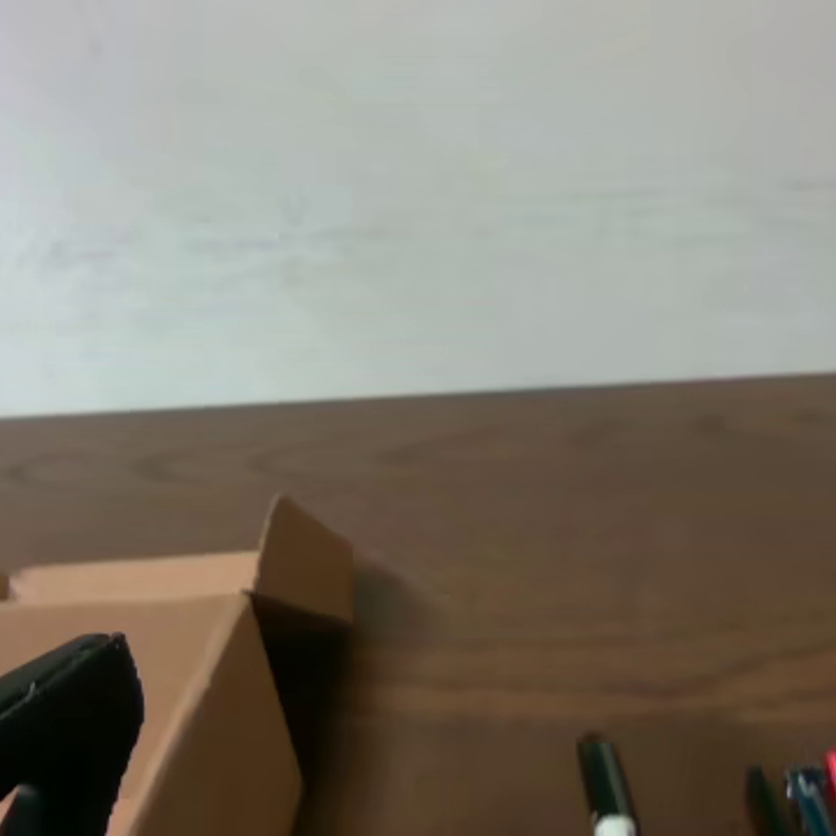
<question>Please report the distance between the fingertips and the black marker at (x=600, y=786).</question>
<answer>8.6 inches</answer>
